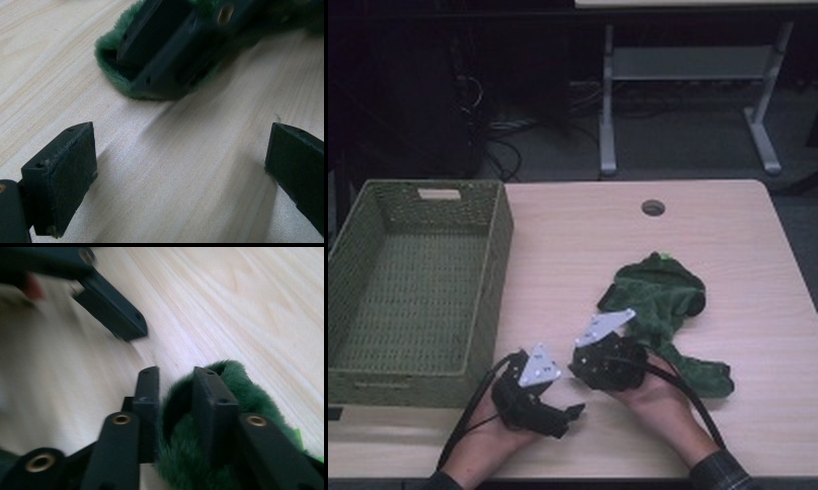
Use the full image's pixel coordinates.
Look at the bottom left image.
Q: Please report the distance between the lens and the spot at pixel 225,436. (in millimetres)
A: It's 69 millimetres away.
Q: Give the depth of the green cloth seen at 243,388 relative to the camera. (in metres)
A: Close to 0.087 metres.
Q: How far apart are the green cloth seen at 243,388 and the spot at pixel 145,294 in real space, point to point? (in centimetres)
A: Approximately 9.9 centimetres.
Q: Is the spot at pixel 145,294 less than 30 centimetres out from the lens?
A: yes
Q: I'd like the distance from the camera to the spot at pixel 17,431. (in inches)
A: 4.4 inches from the camera.
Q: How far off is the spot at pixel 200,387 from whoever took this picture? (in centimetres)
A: Its depth is about 8.0 centimetres.
